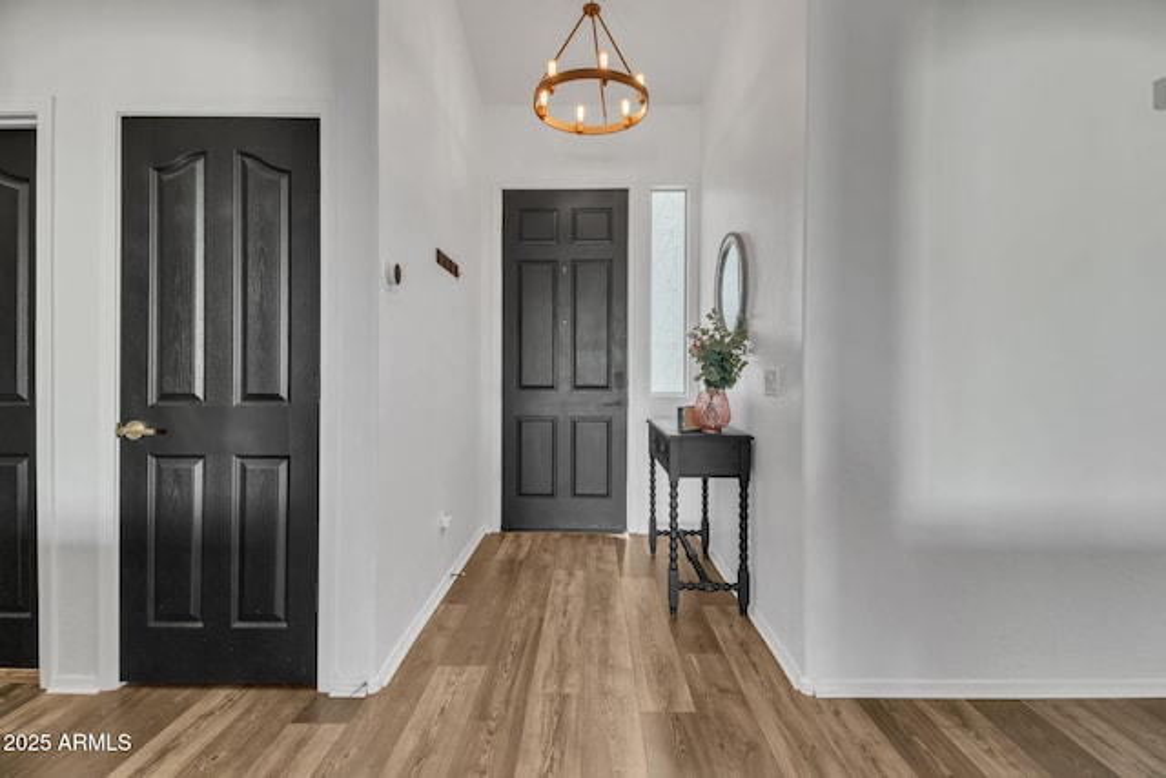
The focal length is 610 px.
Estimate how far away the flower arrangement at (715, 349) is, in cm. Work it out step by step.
Endpoints: (713, 309), (713, 388)
Actual span ~ 38.5 cm
Span in the image = 388 - 309 = 79 px
Depth = focal length * actual span / span in the image = 610 * 38.5 / 79 = 297.3 cm
